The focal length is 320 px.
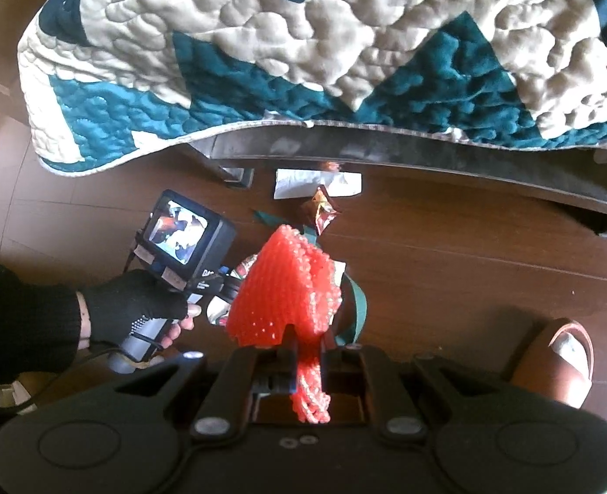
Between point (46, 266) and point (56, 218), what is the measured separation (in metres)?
0.131

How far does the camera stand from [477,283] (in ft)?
1.215

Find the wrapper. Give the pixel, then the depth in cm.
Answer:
[324,215], 42.7 cm

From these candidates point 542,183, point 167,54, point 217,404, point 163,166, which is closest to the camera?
point 217,404

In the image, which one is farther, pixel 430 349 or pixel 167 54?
pixel 430 349

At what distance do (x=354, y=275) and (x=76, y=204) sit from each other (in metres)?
0.675

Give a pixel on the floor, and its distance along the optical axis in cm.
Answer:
[470, 265], 37.7 cm

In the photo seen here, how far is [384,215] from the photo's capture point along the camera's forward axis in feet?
1.390

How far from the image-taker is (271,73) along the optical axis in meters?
0.172

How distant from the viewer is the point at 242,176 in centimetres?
46.2

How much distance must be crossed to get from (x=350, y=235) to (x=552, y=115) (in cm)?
31.5

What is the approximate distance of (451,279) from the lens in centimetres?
38.3

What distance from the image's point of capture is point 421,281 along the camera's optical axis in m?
0.395

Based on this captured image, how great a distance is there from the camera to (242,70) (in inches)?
6.74

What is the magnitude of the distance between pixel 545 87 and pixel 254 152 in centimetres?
31.3

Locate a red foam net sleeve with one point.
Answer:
(286, 291)

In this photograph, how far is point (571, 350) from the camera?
0.921 feet

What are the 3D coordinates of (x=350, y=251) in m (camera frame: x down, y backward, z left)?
(0.006, -0.430, -0.062)

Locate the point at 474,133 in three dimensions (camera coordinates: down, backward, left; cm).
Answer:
(-7.7, -18.9, -11.5)

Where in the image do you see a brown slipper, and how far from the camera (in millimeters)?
[553,366], 284 millimeters

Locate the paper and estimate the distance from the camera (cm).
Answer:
(313,184), 45.1 cm
